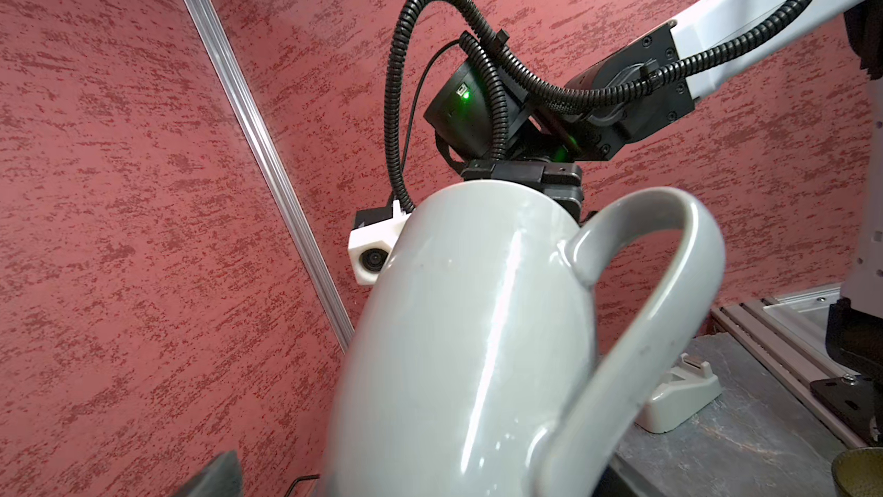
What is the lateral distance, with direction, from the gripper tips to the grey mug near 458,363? 11 mm right, more or less.
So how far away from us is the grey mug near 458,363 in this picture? Approximately 79 mm.
